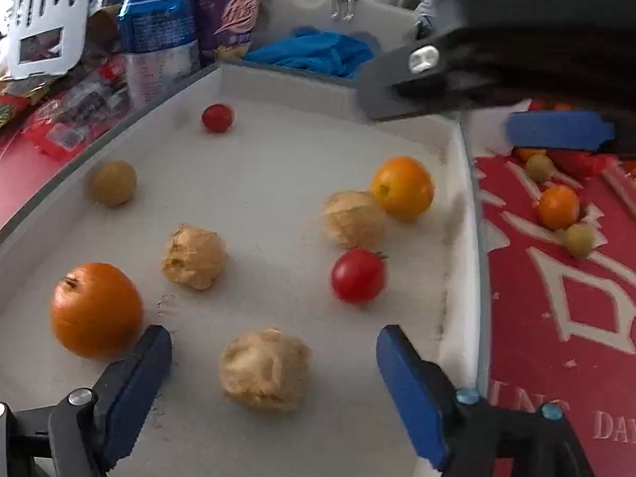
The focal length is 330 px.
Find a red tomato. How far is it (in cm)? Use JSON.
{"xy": [359, 274], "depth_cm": 12.6}
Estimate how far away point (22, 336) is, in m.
0.118
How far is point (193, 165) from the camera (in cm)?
20.1
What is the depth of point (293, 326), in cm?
13.1
